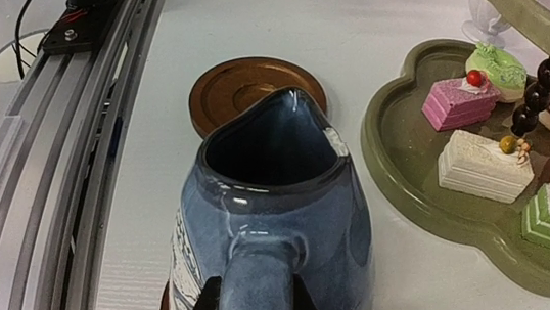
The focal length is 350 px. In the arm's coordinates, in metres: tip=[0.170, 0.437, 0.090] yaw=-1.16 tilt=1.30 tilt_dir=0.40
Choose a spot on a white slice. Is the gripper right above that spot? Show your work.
White slice: pixel (479, 164)
Spot straight below the gripper: (255, 292)
Offset right in the image ≈ 0.150 m
Offset up in the image ≈ 0.089 m
Image right, in the arm's axes = (cos(yaw), sin(yaw)) = (cos(-1.16), sin(-1.16)) = (0.399, -0.917)
Image up, in the arm's axes = (-sin(yaw), cos(yaw)) = (0.917, 0.399)
Move = offset right × image right + offset up × image up = 0.150 × (0.399, -0.917) + 0.089 × (0.917, 0.399) = (0.141, -0.102) m
New position = tip + move = (0.170, 0.437) + (0.141, -0.102) = (0.311, 0.335) m
Length of the move = √(0.141² + (-0.102)²) = 0.174 m
Lined up (within 0.02 m)? 0.174 ≥ 0.02, so no
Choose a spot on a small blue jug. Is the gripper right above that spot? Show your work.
Small blue jug: pixel (270, 205)
Spot straight below the gripper: (255, 292)
Offset right in the image ≈ 0.004 m
Offset up in the image ≈ 0.018 m
Image right, in the arm's axes = (cos(yaw), sin(yaw)) = (cos(-1.16), sin(-1.16)) = (0.399, -0.917)
Image up, in the arm's axes = (-sin(yaw), cos(yaw)) = (0.917, 0.399)
Move = offset right × image right + offset up × image up = 0.004 × (0.399, -0.917) + 0.018 × (0.917, 0.399) = (0.018, 0.004) m
New position = tip + move = (0.170, 0.437) + (0.018, 0.004) = (0.188, 0.441) m
Length of the move = √(0.018² + 0.004²) = 0.018 m
Lined up (within 0.02 m)? 0.018 < 0.02, so yes
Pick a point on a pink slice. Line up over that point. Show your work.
Pink slice: pixel (459, 100)
Spot straight below the gripper: (255, 292)
Offset right in the image ≈ 0.162 m
Offset up in the image ≈ 0.151 m
Image right, in the arm's axes = (cos(yaw), sin(yaw)) = (cos(-1.16), sin(-1.16)) = (0.399, -0.917)
Image up, in the arm's axes = (-sin(yaw), cos(yaw)) = (0.917, 0.399)
Move = offset right × image right + offset up × image up = 0.162 × (0.399, -0.917) + 0.151 × (0.917, 0.399) = (0.203, -0.088) m
New position = tip + move = (0.170, 0.437) + (0.203, -0.088) = (0.373, 0.349) m
Length of the move = √(0.203² + (-0.088)²) = 0.221 m
Lined up before the move (within 0.02 m)? 0.221 ≥ 0.02, so no
